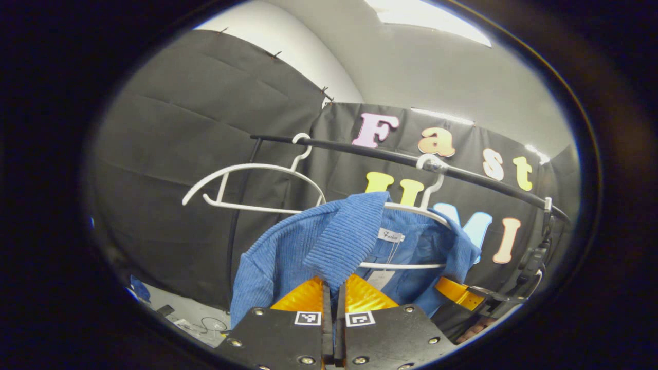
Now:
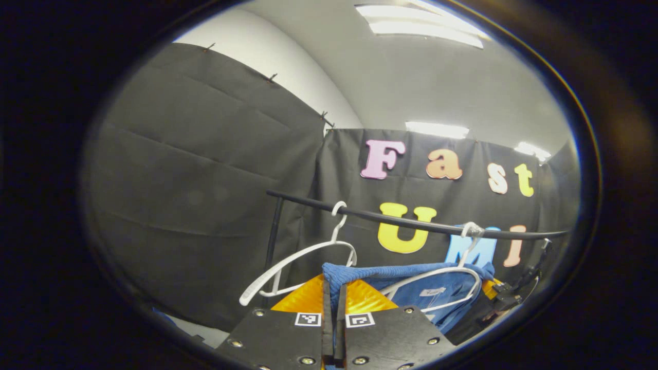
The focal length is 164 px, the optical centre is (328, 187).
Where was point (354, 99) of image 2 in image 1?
[360, 81]
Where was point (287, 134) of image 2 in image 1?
[285, 102]
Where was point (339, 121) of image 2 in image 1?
[340, 97]
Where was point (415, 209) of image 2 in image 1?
[402, 181]
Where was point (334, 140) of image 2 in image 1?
[331, 112]
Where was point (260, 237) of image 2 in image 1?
[246, 194]
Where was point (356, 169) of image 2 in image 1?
[348, 139]
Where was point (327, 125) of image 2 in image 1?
[326, 99]
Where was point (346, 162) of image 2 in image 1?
[339, 132]
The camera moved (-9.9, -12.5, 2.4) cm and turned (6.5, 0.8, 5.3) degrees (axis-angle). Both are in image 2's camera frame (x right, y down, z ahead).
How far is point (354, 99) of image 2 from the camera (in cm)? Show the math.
Match in image 1: (360, 81)
Lens distortion: too large to triangulate
Depth ≈ 232.0 cm
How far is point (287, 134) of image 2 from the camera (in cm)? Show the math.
Match in image 1: (285, 102)
Lens distortion: too large to triangulate
Depth ≈ 101.6 cm
